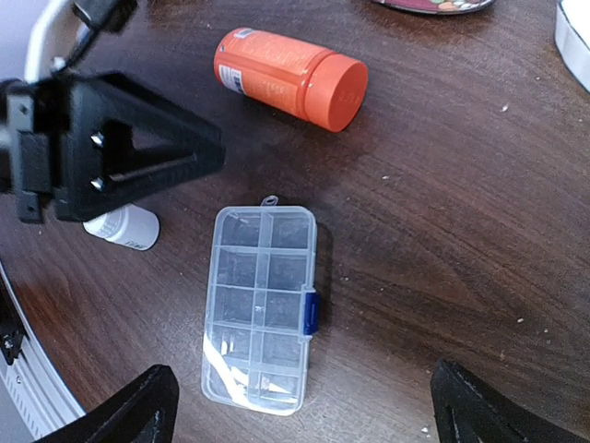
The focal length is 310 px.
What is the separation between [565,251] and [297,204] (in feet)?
0.627

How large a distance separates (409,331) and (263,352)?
94mm

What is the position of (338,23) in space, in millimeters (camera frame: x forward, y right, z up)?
(249, 36, 181)

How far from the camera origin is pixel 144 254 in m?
0.236

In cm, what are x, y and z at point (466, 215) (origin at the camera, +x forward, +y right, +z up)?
(18.1, 10.7, 0.2)

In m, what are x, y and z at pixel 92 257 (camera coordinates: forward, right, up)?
(0.252, -0.198, -0.037)

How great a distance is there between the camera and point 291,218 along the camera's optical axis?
0.210 metres

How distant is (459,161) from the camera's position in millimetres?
191

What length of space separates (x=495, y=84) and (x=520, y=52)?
0.054 metres

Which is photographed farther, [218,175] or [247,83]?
[218,175]

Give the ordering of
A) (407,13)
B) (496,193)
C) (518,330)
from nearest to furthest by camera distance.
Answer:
1. (518,330)
2. (496,193)
3. (407,13)

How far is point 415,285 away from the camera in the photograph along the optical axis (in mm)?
179

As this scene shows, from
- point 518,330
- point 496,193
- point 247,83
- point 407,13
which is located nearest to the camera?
point 518,330

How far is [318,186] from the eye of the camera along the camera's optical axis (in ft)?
0.696

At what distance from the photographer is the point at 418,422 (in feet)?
0.509

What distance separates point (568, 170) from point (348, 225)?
0.563 feet

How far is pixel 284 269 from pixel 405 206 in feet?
0.291

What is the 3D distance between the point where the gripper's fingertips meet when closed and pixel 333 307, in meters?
0.099

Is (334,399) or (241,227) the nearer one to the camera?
(334,399)

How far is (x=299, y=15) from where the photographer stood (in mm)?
265

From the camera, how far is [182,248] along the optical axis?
0.227 meters

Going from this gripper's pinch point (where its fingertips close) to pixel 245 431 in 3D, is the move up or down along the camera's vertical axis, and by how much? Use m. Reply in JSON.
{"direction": "down", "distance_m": 0.091}

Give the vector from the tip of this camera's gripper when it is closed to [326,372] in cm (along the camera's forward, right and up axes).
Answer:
(8.7, 1.5, -4.1)

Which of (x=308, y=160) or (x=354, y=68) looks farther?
(x=308, y=160)

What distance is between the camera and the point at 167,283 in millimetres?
223

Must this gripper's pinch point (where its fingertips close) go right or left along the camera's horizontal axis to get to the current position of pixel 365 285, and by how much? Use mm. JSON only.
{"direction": "right", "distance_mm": 39}

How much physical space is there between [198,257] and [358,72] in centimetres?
17.1
